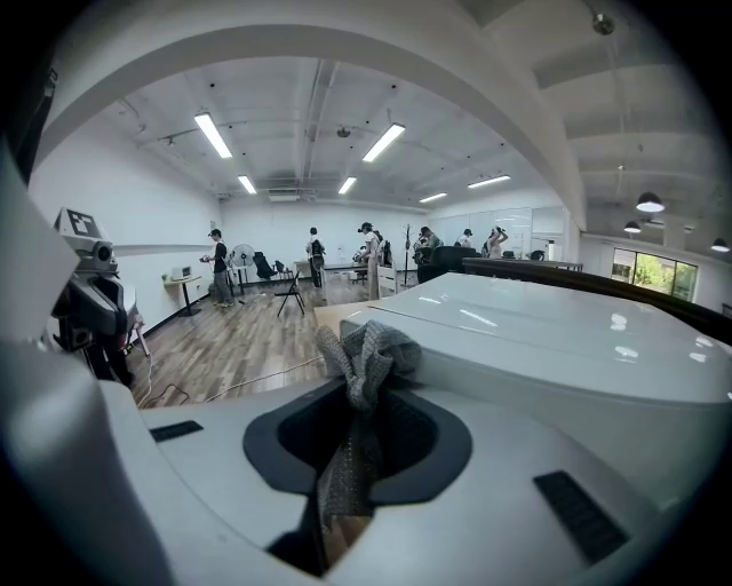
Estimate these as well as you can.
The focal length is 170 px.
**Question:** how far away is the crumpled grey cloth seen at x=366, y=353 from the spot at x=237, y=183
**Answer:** 6093 millimeters

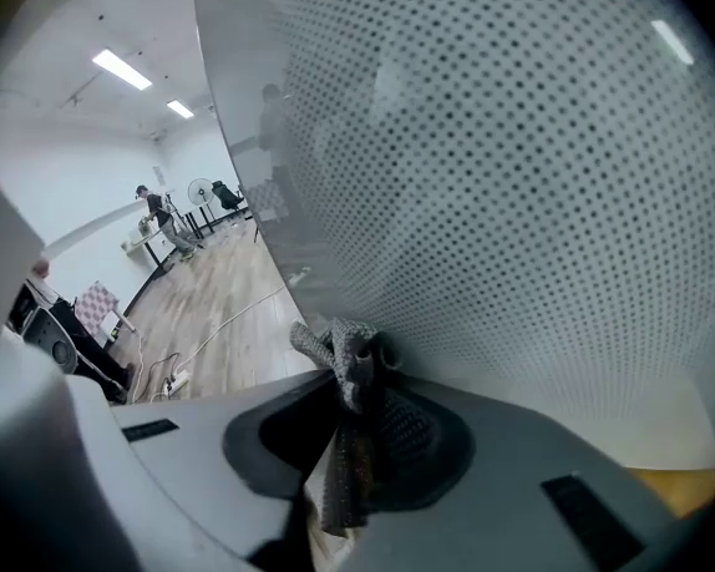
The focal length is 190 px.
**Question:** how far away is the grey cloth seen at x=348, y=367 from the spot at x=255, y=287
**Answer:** 1941 millimeters

